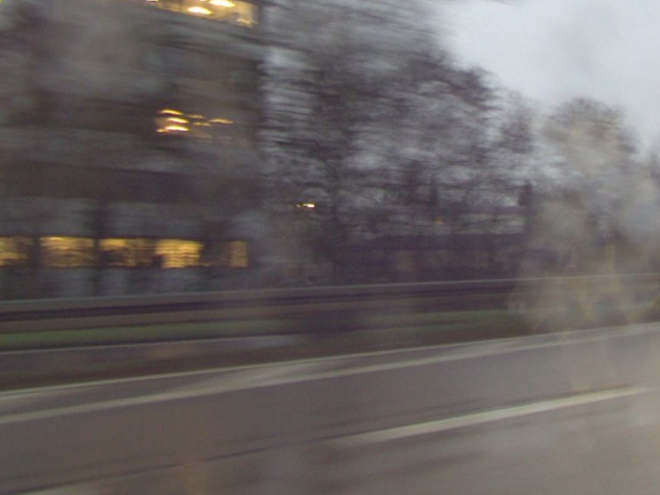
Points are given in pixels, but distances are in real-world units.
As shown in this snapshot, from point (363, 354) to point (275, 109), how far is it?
6354 mm

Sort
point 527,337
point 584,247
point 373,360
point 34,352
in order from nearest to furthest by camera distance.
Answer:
point 373,360 → point 527,337 → point 34,352 → point 584,247

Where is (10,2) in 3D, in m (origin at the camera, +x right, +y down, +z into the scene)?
(-4.39, -3.29, 13.00)

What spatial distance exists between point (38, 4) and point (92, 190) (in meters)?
19.0

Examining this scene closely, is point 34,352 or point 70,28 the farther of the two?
point 34,352

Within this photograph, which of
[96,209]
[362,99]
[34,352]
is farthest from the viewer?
[96,209]

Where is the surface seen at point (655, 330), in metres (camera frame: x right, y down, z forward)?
(4.74, 1.17, 12.66)

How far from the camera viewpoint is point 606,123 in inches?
1696

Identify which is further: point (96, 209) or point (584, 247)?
point (584, 247)

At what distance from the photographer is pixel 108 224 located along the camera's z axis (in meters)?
34.5

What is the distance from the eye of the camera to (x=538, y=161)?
150 feet

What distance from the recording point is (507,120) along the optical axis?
40464 millimetres

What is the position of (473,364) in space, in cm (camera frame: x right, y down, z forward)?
(157, 122, 966)

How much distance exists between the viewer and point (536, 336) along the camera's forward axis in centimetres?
1219

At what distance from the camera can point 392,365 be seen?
9.74 meters

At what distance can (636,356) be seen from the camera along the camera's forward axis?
10221 millimetres

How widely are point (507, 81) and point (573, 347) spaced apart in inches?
1322

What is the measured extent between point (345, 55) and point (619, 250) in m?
37.0

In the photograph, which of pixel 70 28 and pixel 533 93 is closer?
pixel 70 28

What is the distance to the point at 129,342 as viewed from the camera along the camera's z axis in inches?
917

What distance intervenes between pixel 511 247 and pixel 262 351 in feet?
108

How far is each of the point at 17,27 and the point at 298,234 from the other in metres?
5.69

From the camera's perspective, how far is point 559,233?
4785 centimetres
